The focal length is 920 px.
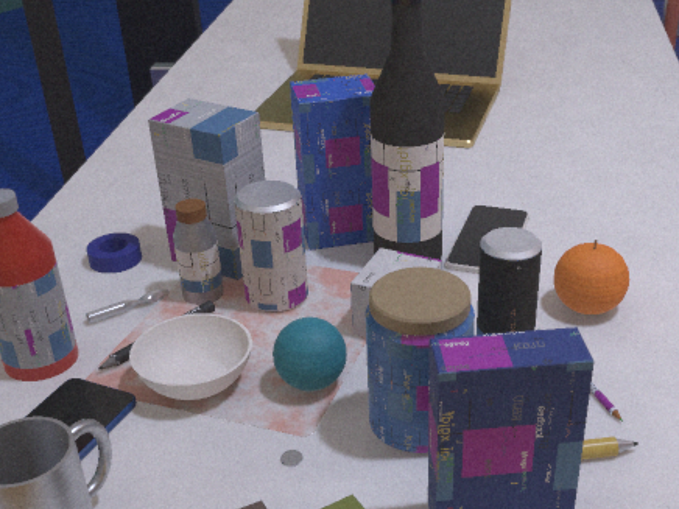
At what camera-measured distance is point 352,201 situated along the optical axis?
1.04 m

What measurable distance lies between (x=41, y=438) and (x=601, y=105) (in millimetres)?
1014

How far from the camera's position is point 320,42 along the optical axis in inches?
60.61

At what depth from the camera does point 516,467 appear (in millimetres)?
645

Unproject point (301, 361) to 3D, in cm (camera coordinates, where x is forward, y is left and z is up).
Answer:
(79.8, 3.3, -9.3)

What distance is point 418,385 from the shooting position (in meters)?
0.72

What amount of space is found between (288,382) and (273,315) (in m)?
0.14

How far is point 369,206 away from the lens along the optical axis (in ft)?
3.42

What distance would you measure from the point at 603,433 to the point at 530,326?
113mm

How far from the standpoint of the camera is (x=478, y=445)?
0.63 m

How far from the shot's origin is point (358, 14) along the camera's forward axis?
1.52 m

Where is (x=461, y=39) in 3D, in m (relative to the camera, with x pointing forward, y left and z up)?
(1.471, -0.194, 0.339)

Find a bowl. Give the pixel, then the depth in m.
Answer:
(192, 355), 0.882 m

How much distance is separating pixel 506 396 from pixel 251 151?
463mm

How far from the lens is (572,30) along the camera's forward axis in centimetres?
171.3

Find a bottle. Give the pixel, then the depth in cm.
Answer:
(22, 291), 82.3 cm
